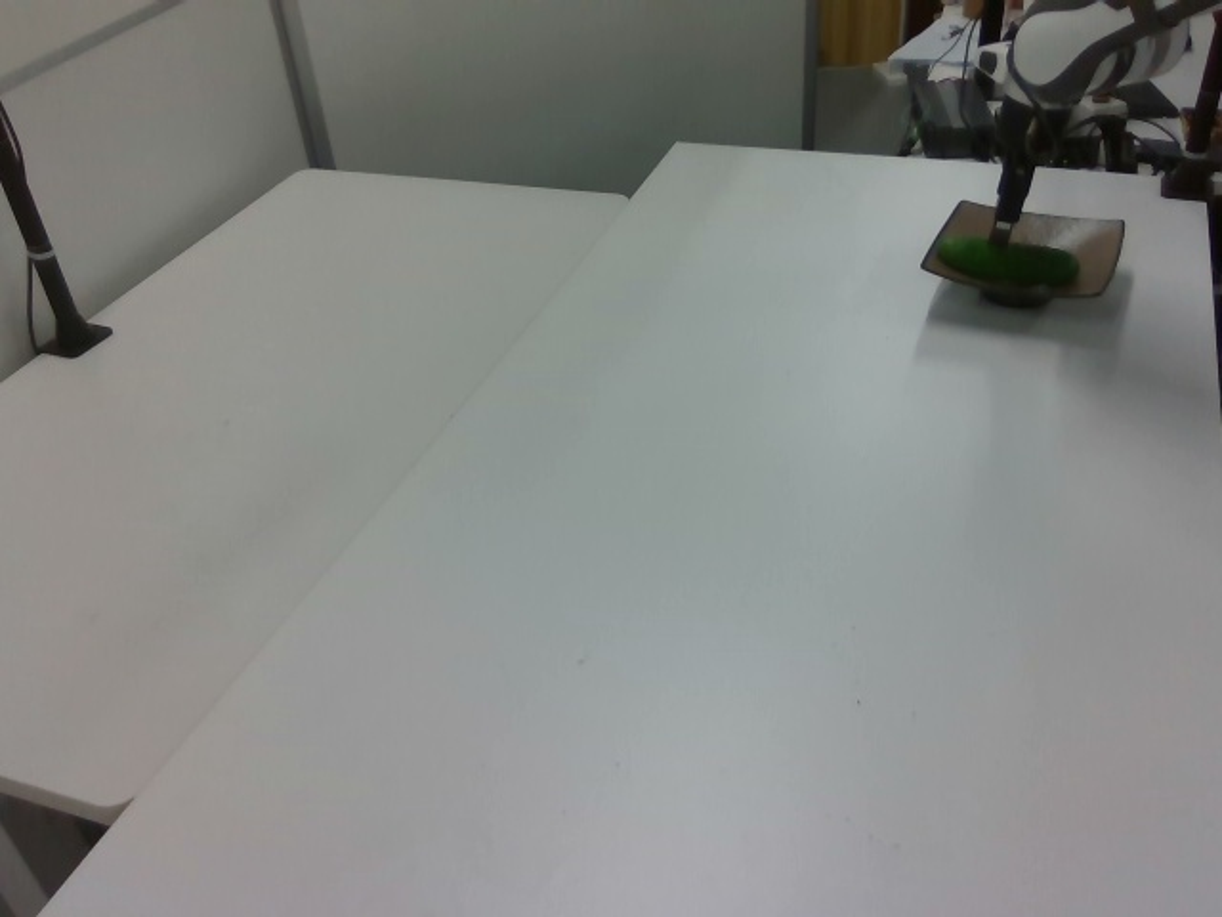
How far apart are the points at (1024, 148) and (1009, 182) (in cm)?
4.3
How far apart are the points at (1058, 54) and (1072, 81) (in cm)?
2.9
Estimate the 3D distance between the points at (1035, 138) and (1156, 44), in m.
0.18
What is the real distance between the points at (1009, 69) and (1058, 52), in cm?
17.7
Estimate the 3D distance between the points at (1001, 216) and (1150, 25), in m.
0.31
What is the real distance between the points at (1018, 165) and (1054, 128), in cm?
5.4
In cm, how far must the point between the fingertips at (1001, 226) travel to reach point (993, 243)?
5.5
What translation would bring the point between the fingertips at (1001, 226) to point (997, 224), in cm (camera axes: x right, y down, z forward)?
-2.2, 0.8, -5.2
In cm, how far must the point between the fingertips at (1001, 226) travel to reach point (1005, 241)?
5.8
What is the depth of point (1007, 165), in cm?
134.2
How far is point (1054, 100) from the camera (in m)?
1.15
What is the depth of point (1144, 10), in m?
1.03
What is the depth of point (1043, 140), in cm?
129.7
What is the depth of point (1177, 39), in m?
1.14
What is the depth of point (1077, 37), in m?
1.09
